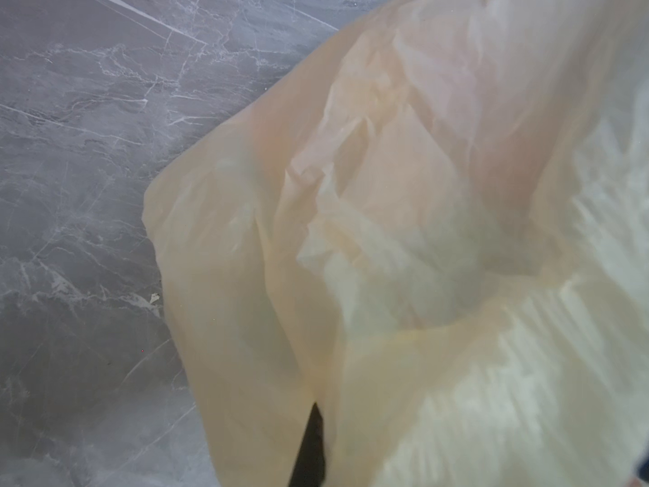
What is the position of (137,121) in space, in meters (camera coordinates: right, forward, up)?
(-0.155, 0.255, 0.094)

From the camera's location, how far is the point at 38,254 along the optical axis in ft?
0.775

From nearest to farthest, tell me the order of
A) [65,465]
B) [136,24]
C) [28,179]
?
[65,465] < [28,179] < [136,24]

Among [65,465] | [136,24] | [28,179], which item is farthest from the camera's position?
[136,24]

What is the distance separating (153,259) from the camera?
0.783 feet

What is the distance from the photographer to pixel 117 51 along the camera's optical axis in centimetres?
26.4

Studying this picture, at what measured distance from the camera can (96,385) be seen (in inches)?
8.82

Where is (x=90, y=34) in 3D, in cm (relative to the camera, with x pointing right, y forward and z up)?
(-20.1, 26.6, 16.8)

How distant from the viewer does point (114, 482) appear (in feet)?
0.706

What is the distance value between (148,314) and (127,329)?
18 millimetres

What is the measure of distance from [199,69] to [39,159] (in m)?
0.143

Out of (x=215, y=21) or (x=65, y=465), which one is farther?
(x=215, y=21)

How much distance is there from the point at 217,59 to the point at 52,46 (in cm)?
13.8

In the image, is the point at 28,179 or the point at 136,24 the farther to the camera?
the point at 136,24

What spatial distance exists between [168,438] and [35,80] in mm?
290

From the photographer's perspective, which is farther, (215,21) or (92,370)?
(215,21)

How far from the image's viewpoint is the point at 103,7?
0.887ft

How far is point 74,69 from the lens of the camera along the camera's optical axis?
0.854ft

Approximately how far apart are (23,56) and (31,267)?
169mm

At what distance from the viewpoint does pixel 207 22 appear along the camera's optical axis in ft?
0.894

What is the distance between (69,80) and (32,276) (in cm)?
15.3

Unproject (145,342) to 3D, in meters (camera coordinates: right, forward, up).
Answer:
(-0.133, 0.230, -0.069)

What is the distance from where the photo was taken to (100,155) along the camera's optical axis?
0.819 feet
